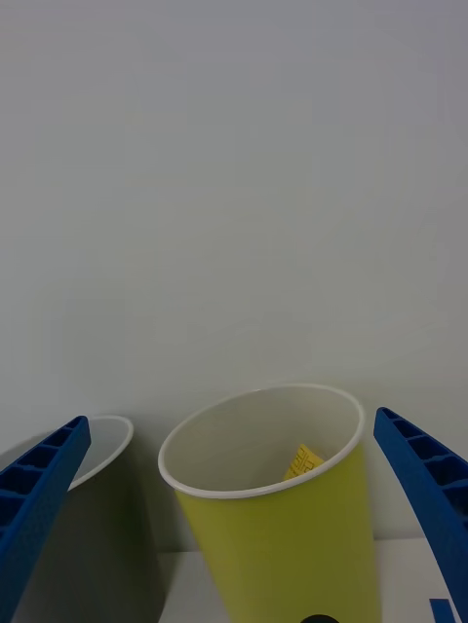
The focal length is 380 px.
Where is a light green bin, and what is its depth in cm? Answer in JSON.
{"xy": [284, 545], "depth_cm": 30.3}
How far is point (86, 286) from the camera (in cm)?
48.9
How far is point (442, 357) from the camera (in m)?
0.43
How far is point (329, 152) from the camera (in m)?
0.40
